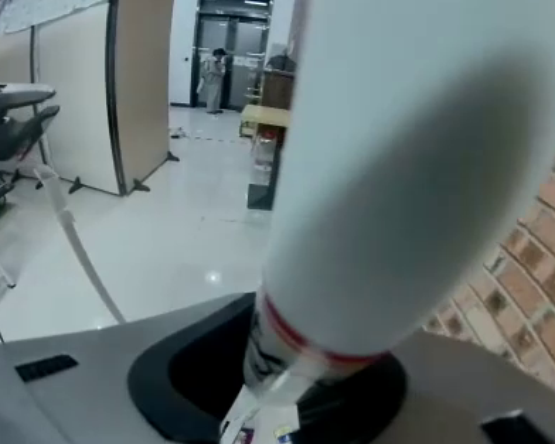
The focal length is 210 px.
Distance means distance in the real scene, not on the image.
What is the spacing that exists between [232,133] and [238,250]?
2.630 m

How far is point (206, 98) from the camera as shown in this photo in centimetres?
451.8

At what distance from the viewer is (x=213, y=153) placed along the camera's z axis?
8.004ft

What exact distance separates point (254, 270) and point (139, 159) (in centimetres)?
132.1

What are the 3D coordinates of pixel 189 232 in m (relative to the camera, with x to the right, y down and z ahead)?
(-0.555, 0.075, 1.292)

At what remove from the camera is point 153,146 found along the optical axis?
171.2cm

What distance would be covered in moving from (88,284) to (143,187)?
94.8cm

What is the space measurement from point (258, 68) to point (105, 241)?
17.271 feet

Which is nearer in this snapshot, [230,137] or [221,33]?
[230,137]

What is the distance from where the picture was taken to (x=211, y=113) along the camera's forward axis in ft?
14.601

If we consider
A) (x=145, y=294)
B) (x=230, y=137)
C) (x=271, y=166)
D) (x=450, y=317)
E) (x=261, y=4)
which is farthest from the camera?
(x=261, y=4)

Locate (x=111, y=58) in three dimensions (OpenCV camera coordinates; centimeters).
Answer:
(-102.4, -96.1, 85.9)

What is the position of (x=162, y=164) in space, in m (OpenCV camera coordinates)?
(-1.188, -0.566, 1.972)

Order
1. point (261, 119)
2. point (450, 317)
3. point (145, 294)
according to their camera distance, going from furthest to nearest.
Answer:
point (261, 119) > point (145, 294) > point (450, 317)

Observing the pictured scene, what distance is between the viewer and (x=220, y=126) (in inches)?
140.03

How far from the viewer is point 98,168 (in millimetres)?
1282

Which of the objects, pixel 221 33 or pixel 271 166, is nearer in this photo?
pixel 271 166

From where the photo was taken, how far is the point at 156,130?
170.3 centimetres

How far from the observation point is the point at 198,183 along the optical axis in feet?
5.927

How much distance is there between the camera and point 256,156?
1858 millimetres

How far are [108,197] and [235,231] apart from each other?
1.059 meters

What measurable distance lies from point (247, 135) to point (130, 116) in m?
2.153

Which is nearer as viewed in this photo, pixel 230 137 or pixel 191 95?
pixel 230 137
